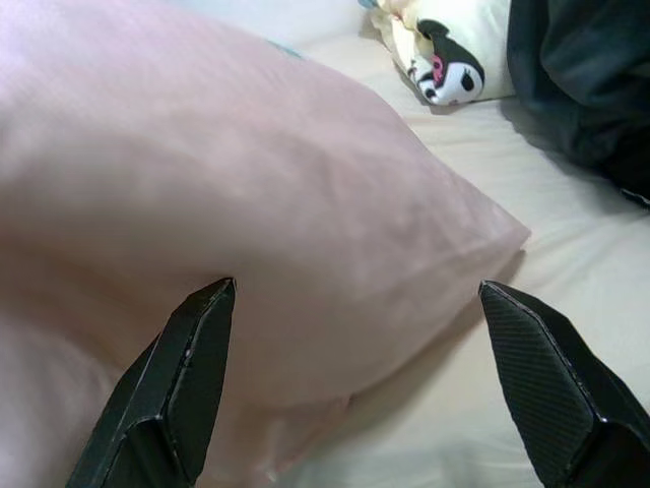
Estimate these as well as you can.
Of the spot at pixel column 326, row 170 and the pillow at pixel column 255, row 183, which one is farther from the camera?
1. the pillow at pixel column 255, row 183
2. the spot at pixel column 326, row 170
2. the spot at pixel column 326, row 170
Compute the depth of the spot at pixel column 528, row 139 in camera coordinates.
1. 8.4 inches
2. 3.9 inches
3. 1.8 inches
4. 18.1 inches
4. 18.1 inches
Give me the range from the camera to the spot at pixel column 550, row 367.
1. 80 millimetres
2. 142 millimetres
1. 80 millimetres
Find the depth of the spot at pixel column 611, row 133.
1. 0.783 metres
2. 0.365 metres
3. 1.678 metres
2. 0.365 metres
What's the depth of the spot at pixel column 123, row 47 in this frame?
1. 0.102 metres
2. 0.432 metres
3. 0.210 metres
1. 0.102 metres
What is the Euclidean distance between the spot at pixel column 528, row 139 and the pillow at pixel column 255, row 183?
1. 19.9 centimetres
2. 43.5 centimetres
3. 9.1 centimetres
2. 43.5 centimetres
